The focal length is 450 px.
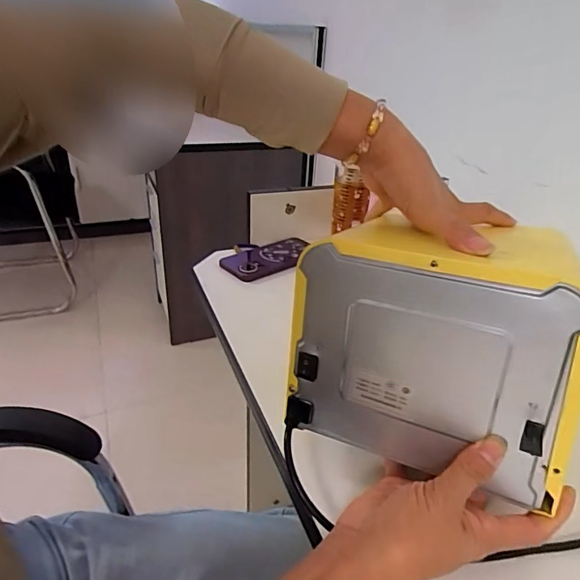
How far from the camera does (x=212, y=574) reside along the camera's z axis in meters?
0.518

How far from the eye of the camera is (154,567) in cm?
50.8

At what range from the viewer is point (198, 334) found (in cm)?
183.0

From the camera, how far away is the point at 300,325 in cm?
34.6

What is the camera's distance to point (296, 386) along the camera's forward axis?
0.360 metres

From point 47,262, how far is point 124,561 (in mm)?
2382

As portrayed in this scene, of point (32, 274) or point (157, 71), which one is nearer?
point (157, 71)

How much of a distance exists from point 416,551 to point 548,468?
0.341 ft

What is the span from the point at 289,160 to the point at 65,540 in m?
1.230

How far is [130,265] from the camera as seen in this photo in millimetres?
2795

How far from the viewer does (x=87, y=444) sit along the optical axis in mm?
557

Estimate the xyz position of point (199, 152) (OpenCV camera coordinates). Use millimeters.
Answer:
(-303, -458, 1502)

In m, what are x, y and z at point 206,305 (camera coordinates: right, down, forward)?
(-0.113, 0.021, 0.611)

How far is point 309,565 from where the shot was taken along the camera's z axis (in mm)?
275

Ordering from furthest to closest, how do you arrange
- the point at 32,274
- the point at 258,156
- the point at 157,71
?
1. the point at 32,274
2. the point at 258,156
3. the point at 157,71

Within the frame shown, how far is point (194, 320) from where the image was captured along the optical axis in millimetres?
1818

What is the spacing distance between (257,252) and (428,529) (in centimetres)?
52.2

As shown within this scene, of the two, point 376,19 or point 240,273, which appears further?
point 240,273

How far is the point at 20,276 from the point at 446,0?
2632mm

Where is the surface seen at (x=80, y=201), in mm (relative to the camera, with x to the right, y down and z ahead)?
(-1221, -512, 2626)

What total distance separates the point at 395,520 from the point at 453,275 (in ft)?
0.501

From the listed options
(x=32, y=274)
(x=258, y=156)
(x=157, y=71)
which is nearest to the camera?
(x=157, y=71)

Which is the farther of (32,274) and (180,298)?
(32,274)
